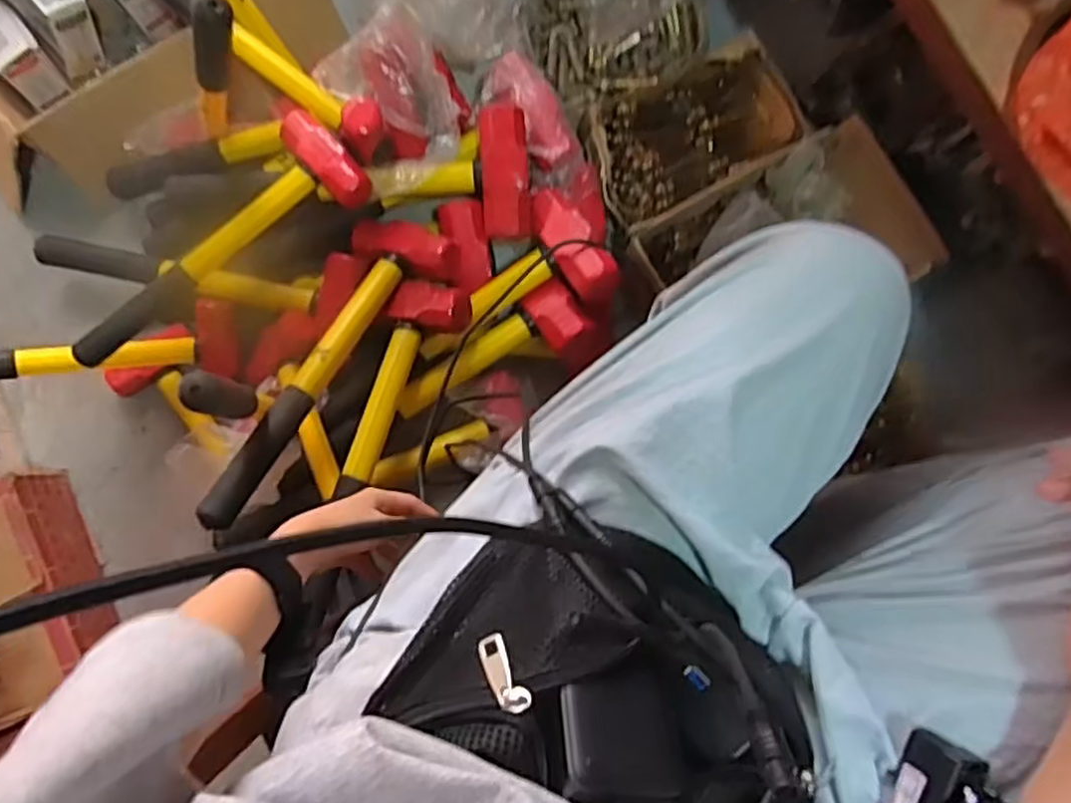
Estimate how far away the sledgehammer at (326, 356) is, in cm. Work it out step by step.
Edges: (435, 231), (197, 510)
Real size parallel to the image plane ≈ 36.7 cm
Apparent size = √((435 − 197)² + (510 − 231)²) = 367 px
Focal length ≈ 710 px
Depth = focal length × real size / apparent size = 710 × 36.7 / 367 = 71.0 cm
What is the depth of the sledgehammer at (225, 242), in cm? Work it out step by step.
Edges: (314, 117), (84, 367)
Real size parallel to the image plane ≈ 34.2 cm
Apparent size = √((314 − 84)² + (367 − 117)²) = 340 px
Depth = focal length × real size / apparent size = 710 × 34.2 / 340 = 71.4 cm
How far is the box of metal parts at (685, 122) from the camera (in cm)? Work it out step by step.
Edges: (600, 177), (783, 79)
Real size parallel to the image plane ≈ 24.3 cm
Apparent size = √((783 − 600)² + (177 − 79)²) = 208 px
Depth = focal length × real size / apparent size = 710 × 24.3 / 208 = 82.9 cm
